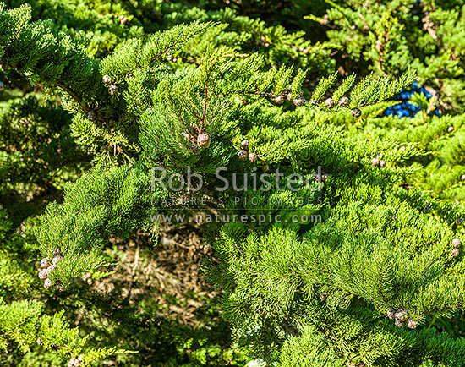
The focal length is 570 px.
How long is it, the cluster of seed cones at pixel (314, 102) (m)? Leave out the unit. 0.25
